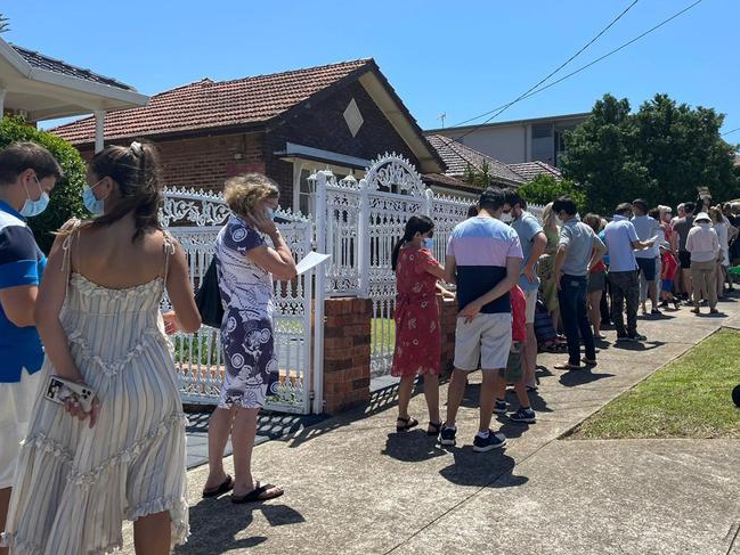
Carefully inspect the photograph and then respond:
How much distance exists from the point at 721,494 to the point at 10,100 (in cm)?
1166

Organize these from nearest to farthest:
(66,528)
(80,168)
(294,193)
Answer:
(66,528)
(80,168)
(294,193)

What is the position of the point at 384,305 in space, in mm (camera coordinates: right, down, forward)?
(143, 274, 7027)

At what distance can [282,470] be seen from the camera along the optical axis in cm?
468

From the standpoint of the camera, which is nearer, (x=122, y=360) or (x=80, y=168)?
(x=122, y=360)

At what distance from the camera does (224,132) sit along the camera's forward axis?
42.1ft

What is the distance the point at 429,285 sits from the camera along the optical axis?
5.38 metres

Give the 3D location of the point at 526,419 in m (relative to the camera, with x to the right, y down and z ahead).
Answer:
(1.19, 1.09, 5.57)

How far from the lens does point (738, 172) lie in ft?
91.8

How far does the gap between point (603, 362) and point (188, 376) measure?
4309 mm

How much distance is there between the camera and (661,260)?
12183mm

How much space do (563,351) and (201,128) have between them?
7.65 meters

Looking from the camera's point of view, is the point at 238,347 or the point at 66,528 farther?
the point at 238,347

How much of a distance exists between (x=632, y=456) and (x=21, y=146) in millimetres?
3896

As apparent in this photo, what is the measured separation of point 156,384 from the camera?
2607 mm

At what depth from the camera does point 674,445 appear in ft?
15.9

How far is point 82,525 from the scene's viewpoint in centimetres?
248

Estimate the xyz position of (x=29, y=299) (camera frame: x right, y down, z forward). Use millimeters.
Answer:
(-1304, 83, 2794)

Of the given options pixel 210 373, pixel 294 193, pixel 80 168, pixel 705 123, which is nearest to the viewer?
pixel 210 373

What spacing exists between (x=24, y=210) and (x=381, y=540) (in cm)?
221

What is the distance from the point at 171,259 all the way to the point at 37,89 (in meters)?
9.53

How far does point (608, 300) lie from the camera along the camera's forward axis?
11472mm

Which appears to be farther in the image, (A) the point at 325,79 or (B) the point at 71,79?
(A) the point at 325,79
